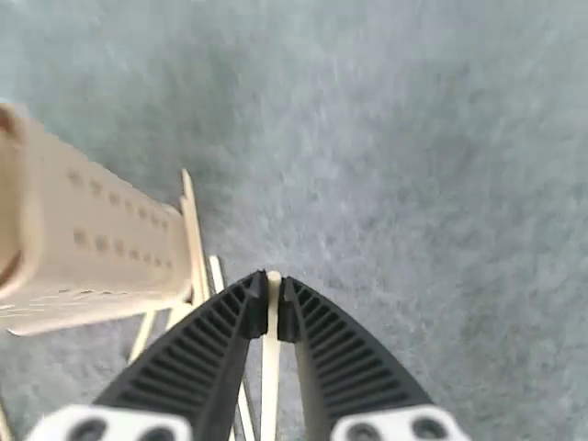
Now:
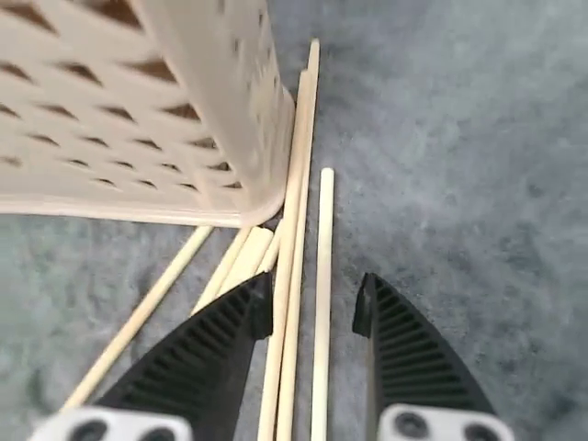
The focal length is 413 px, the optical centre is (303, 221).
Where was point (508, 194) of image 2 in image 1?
[318, 245]
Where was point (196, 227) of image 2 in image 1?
[144, 314]
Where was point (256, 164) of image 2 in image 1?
[165, 283]
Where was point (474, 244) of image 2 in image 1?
[305, 279]
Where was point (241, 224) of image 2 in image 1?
[172, 303]
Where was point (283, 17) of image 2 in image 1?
[163, 160]
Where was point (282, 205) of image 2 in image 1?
[191, 288]
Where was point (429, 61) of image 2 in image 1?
[259, 170]
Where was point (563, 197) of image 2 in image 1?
[347, 239]
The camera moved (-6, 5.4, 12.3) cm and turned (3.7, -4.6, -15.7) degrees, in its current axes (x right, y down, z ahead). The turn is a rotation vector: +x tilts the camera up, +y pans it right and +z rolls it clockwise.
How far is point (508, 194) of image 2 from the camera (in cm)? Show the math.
Match in image 1: (318, 245)
Lens distortion: small
Without the rotation = (318, 245) rotated by (-3.7, 4.6, 15.7) degrees = (340, 280)
Disparity in x = 340 - 508 = -168 px
Pixels from centre = 340 - 303 = 37 px
Depth = (focal length × move right - pixels from centre × move ahead) / disparity = (413 × (-6) - 37 × 12.3) / (-168) = (-2478 - 455.1) / (-168) = -2933.1 / (-168) = 17.5 cm
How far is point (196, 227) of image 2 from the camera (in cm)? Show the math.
Match in image 1: (144, 314)
Lens distortion: small
Without the rotation = (144, 314) rotated by (-3.7, 4.6, 15.7) degrees = (157, 297)
Disparity in y = 297 - 227 = 70 px
Pixels from centre = 297 - 221 = 76 px
Depth = (focal length × move down - pixels from centre × move ahead) / disparity = (413 × 5.4 - 76 × 12.3) / 70 = (2230.2 - 934.8) / 70 = 1295.4 / 70 = 18.5 cm
